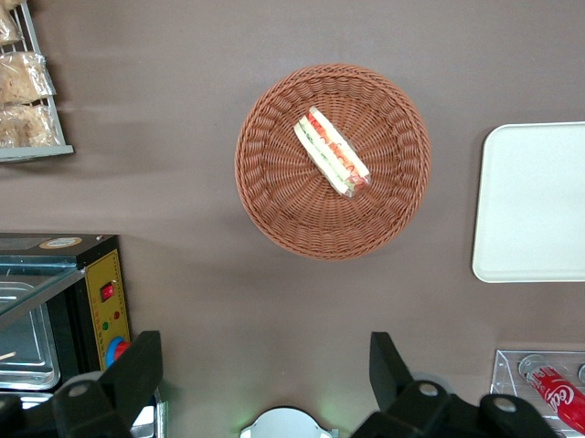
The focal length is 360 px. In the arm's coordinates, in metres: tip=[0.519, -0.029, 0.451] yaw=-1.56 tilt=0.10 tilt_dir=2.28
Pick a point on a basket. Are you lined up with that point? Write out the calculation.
Basket: pixel (289, 200)
Where the gripper would land: (305, 195)
Gap right in the image ≈ -0.026 m
Gap up in the image ≈ -0.008 m
Image right, in the arm's axes = (cos(yaw), sin(yaw)) = (cos(-1.56), sin(-1.56)) = (0.011, -1.000)
Image up, in the arm's axes = (-sin(yaw), cos(yaw)) = (1.000, 0.011)
Move = gap right × image right + gap up × image up = -0.026 × (0.011, -1.000) + (-0.008) × (1.000, 0.011) = (-0.008, 0.026) m
Target = tip + move = (0.519, -0.029) + (-0.008, 0.026) = (0.511, -0.003) m
Length of the move = √((-0.008)² + 0.026²) = 0.027 m
Lined up (within 0.02 m)? 0.027 ≥ 0.02, so no
